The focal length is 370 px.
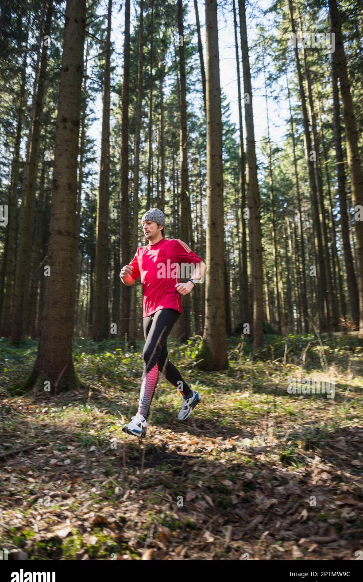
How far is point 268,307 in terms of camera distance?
35.8 metres

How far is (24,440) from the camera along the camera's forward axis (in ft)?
14.6

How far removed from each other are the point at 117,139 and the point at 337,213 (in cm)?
1634

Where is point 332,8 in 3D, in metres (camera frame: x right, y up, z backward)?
(4.66, 8.73, -11.51)

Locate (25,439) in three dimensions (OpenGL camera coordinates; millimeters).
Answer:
(-1888, -1800, -4481)

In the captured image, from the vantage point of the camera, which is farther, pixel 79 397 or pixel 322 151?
pixel 322 151

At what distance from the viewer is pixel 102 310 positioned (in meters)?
15.6

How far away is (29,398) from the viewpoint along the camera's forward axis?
6155mm

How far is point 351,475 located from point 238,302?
38.9 metres

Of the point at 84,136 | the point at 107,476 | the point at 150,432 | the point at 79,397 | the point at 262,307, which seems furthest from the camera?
the point at 84,136

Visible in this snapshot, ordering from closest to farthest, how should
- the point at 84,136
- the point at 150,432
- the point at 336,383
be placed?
the point at 150,432 → the point at 336,383 → the point at 84,136

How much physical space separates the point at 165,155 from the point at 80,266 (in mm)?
14740

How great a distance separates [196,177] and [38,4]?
16.9 m

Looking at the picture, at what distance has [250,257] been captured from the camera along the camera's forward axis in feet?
42.9

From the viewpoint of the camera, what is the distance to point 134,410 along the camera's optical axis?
569 cm

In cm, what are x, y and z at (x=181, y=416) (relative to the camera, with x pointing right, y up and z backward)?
(0, -170, -505)

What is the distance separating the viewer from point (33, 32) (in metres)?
13.1

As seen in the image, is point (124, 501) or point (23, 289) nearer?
point (124, 501)

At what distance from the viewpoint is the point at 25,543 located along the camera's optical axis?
2.57 m

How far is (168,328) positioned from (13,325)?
11828 millimetres

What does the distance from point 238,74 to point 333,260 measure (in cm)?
1328

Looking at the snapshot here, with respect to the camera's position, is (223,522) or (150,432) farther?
(150,432)

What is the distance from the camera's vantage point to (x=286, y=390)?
23.7ft
